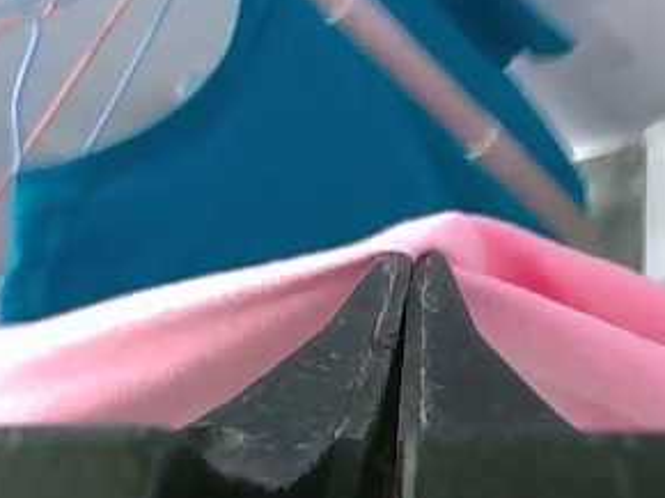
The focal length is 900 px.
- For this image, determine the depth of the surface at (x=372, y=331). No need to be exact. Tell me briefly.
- Around 11 cm.
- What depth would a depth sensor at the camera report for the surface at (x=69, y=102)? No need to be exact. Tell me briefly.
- It's 97 cm away.
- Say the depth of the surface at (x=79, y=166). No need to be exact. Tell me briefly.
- That's 49 cm.
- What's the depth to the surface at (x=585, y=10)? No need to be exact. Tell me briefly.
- 69 cm.
